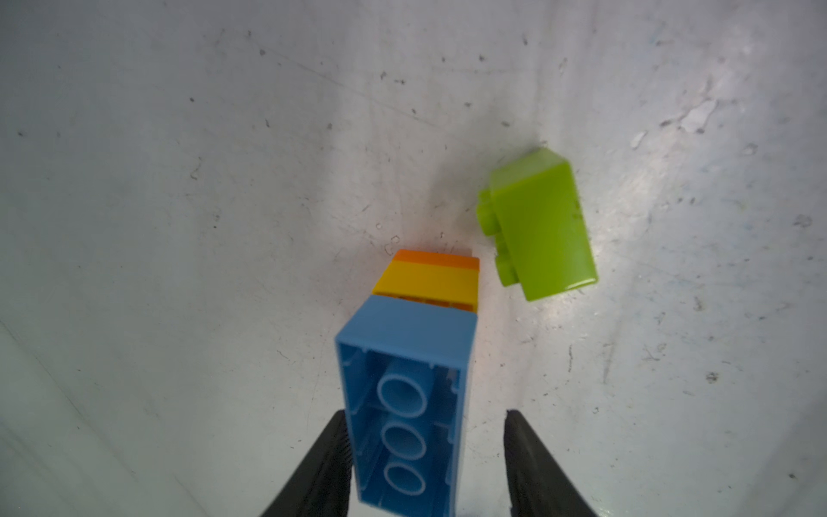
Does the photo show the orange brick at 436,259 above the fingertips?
Yes.
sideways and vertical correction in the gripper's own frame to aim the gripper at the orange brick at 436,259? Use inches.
Shift 0.1 inches right and 1.6 inches up.
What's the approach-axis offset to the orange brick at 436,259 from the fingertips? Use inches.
1.2 inches or so.
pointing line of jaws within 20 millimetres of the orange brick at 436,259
No
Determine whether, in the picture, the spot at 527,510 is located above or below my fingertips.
In the picture, the spot at 527,510 is below the fingertips.
